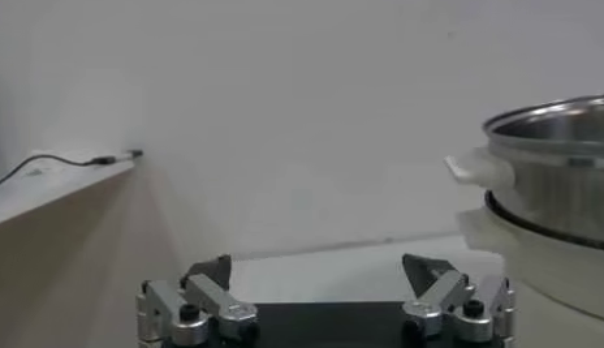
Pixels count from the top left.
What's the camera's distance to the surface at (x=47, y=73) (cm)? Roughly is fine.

approx. 74 cm

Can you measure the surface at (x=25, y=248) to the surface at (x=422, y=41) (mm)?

approx. 824 mm

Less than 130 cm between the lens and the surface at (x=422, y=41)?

yes

